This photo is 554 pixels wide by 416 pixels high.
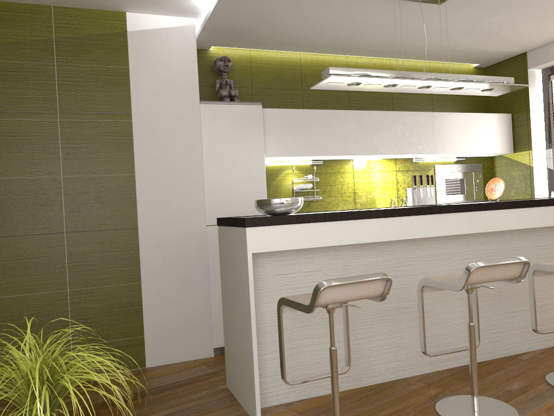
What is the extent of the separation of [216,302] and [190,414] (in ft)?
3.93

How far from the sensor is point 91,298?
358 centimetres

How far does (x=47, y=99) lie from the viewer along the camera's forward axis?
11.5 ft

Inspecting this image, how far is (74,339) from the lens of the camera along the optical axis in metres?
3.54

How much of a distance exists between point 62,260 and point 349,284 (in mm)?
2350

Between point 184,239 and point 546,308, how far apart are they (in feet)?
9.34

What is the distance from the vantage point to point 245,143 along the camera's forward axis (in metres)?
4.04

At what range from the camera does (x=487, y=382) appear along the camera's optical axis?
304 cm

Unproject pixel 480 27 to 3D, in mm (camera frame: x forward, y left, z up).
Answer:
(4247, -1798, 1592)

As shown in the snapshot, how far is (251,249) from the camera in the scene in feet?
8.61

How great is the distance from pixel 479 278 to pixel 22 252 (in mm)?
3011

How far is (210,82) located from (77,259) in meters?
1.96

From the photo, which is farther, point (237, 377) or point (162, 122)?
point (162, 122)

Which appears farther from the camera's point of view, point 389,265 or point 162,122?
point 162,122

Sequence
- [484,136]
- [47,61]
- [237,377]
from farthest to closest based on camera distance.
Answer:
[484,136]
[47,61]
[237,377]

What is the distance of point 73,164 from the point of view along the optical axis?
3.56 meters

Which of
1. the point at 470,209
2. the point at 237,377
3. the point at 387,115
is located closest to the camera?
the point at 237,377

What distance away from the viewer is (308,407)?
2.81 m

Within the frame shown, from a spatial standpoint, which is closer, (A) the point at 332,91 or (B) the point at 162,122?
(B) the point at 162,122

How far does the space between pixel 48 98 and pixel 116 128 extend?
51 centimetres

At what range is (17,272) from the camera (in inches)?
134

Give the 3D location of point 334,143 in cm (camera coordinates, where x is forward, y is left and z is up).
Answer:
(448, -54, 60)

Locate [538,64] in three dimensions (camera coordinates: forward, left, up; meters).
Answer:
(4.93, -2.68, 1.48)
